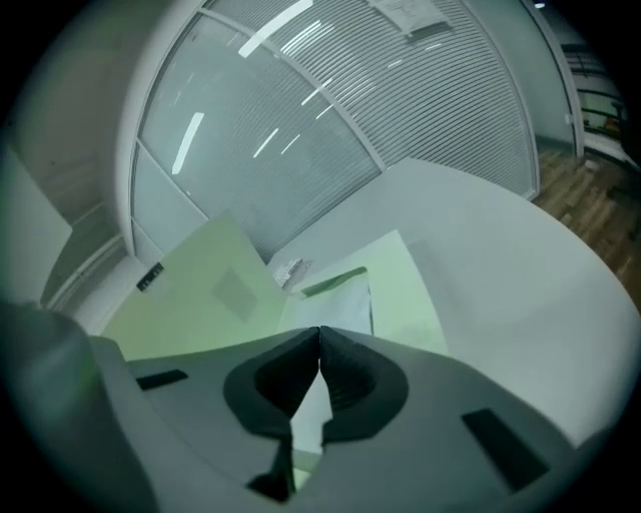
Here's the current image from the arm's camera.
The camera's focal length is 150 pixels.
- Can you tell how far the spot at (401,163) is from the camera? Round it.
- Somewhere near 22in.
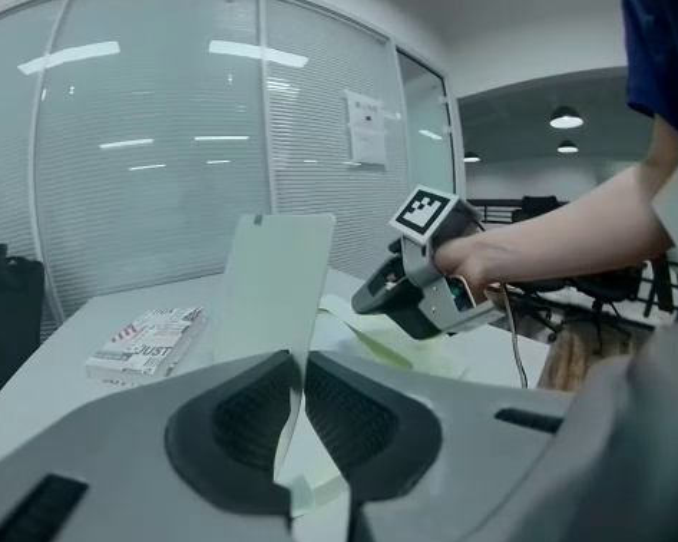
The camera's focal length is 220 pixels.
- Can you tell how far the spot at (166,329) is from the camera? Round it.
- Somewhere near 15in.
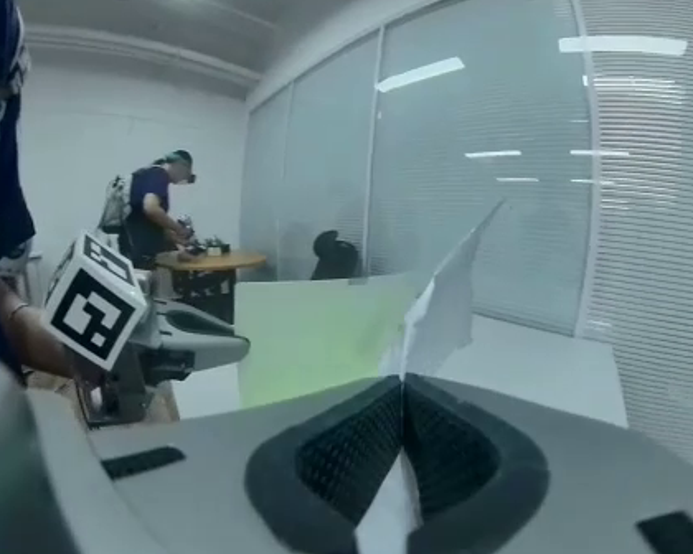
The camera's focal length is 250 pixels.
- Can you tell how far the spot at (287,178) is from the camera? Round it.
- Somewhere near 81in.
